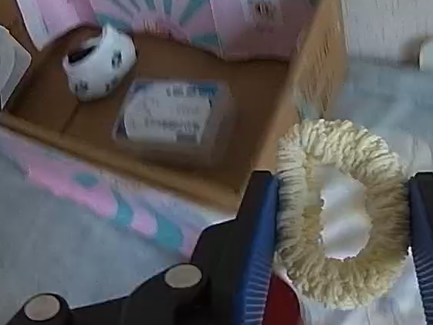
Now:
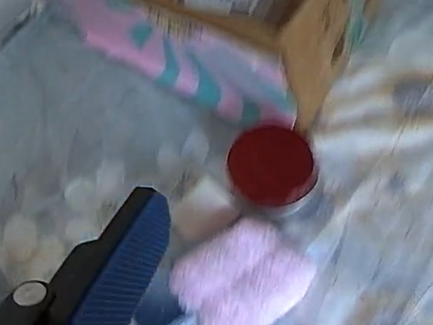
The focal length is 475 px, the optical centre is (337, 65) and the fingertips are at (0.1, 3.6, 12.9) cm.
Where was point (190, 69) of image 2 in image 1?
[144, 212]
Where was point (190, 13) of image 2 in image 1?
[133, 152]
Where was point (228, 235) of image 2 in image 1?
out of view
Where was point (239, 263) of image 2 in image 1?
out of view
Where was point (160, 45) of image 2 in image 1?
[109, 191]
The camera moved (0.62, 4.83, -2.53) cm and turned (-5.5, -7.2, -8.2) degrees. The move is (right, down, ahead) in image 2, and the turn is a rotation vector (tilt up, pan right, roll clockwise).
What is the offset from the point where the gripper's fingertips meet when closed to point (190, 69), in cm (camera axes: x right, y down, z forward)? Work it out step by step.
In image 1: (144, 212)
Lens distortion: too large to triangulate
Estimated depth ≈ 32.3 cm
Right of the camera ≈ -10.4 cm
Down from the camera ≈ 0.2 cm
Offset = (right, down, depth) - fingertips = (-10.4, 0.2, 32.3) - (0.1, 3.6, 12.9) = (-10.5, -3.4, 19.4) cm
Is that point where the fingertips would close? no
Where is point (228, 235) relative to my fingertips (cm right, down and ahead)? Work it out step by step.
In image 1: out of view, so can't triangulate
Estimated depth ≈ 23.8 cm
Right of the camera ≈ -5.8 cm
Down from the camera ≈ 9.0 cm
Offset = (right, down, depth) - fingertips = (-5.8, 9.0, 23.8) - (0.1, 3.6, 12.9) = (-5.9, 5.4, 10.9) cm
Is that point where the fingertips would close? no
